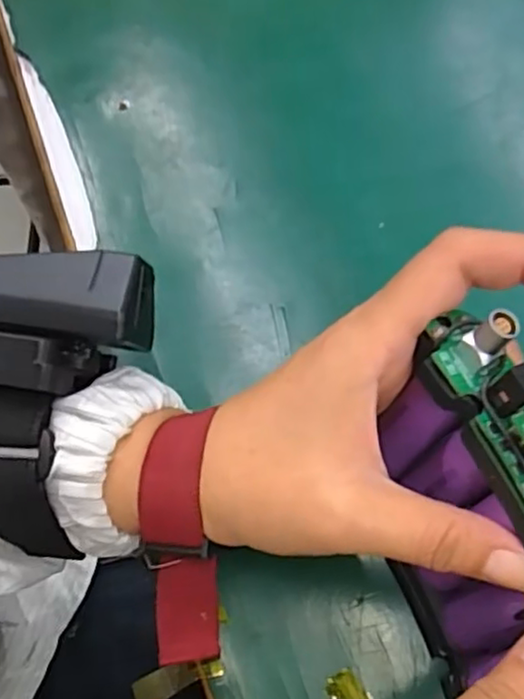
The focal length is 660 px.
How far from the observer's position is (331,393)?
0.187m

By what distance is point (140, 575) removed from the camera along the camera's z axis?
1.411ft

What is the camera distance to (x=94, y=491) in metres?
0.203

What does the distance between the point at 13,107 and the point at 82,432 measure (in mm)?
712

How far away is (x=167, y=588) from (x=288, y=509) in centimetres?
6.3

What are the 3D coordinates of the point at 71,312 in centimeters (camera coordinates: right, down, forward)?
(-5.6, -0.9, 21.1)

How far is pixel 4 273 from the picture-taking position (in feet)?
0.715

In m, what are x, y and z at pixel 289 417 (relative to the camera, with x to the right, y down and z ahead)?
(0.009, 0.021, 0.191)

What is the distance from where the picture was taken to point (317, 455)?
0.602ft

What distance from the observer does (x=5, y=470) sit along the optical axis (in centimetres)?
20.9

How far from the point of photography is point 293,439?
0.188m

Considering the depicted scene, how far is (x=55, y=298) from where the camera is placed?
0.213 m

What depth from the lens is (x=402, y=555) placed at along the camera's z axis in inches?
6.88

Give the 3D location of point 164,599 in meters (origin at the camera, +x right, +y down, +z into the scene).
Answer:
(-0.032, 0.085, 0.216)
